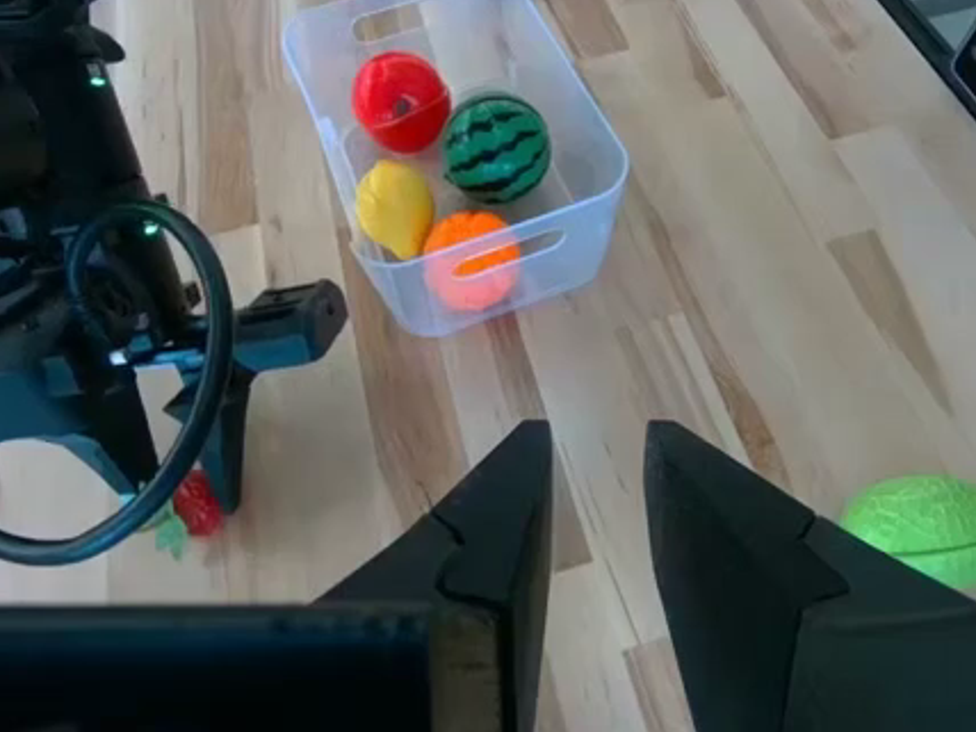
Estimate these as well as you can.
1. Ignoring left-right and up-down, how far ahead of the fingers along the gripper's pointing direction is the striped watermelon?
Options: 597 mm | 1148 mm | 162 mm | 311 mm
311 mm
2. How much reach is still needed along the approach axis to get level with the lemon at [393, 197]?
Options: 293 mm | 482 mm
293 mm
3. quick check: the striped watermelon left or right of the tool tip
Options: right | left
left
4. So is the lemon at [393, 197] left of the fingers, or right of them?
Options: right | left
left
